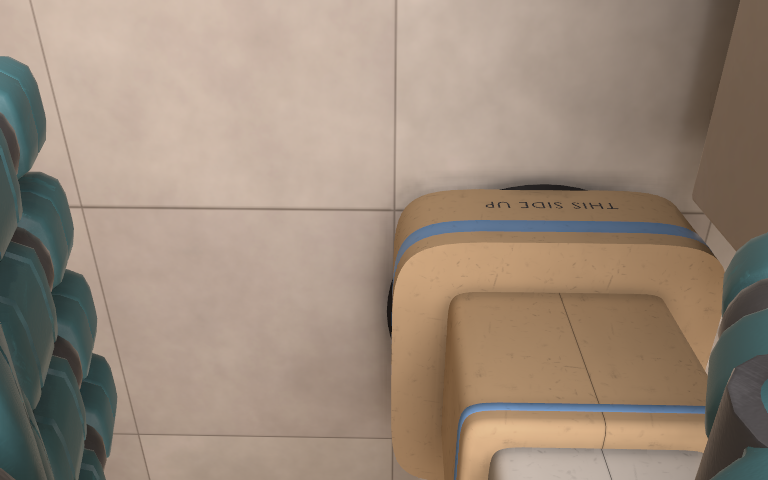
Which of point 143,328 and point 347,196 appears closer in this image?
point 347,196

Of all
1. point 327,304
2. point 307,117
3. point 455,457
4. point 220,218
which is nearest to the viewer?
point 455,457

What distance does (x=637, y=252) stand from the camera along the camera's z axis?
97.9 cm

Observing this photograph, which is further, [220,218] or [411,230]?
[220,218]

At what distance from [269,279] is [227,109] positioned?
0.330 m

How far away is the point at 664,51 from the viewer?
1031 millimetres

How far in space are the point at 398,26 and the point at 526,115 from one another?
9.83 inches

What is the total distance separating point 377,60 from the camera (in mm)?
1048

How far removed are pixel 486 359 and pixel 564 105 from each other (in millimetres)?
446

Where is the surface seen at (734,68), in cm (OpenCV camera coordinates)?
(44.4, -21.7, 85.4)

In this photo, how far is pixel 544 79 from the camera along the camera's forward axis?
1.057 meters

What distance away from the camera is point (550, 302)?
994mm

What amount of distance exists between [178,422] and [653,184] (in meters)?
1.060

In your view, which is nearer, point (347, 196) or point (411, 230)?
point (411, 230)

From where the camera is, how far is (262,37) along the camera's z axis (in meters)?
1.035

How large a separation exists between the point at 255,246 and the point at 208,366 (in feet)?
1.008

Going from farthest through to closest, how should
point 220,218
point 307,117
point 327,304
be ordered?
point 327,304
point 220,218
point 307,117

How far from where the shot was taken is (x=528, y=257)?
98.7 cm

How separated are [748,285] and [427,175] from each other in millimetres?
995

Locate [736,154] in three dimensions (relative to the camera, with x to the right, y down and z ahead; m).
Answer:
(0.443, -0.107, 0.847)

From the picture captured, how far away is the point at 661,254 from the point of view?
97.9 cm

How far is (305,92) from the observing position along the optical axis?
42.36 inches

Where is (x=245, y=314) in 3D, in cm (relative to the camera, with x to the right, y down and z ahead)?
(-26.6, 14.3, 129.6)
